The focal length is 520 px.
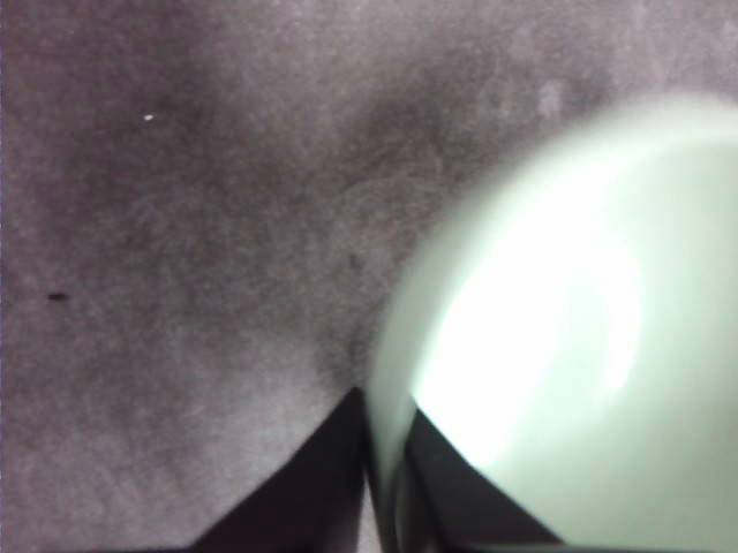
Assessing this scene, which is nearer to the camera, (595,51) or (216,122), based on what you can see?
(216,122)

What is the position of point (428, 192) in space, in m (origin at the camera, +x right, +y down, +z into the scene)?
(0.015, -0.025, 0.158)

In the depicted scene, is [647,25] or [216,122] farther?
[647,25]

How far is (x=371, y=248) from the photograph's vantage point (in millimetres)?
153

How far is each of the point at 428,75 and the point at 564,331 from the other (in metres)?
0.084

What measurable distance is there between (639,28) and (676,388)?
0.123 m

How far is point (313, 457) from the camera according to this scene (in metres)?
0.089

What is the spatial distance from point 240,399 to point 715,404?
132mm

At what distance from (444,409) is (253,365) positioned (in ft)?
0.174

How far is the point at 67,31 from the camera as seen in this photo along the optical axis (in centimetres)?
12.1

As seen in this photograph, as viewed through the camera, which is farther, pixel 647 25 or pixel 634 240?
pixel 647 25

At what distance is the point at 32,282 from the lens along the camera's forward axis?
122mm

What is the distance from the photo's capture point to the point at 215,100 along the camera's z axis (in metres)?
0.134

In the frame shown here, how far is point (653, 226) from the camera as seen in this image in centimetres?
13.7

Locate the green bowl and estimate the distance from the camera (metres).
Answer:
(554,347), 0.149 metres

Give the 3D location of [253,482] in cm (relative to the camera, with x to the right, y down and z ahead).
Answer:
(-3.4, 5.7, 14.5)

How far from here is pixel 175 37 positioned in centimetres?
12.9

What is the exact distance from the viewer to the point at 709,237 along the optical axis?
0.138 m
